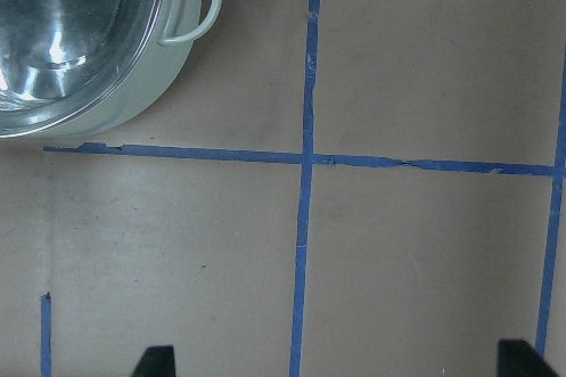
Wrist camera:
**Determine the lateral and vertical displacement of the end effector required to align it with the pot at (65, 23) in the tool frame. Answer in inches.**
7.4 in left and 5.5 in up

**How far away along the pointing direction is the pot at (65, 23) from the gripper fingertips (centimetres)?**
25.7 cm

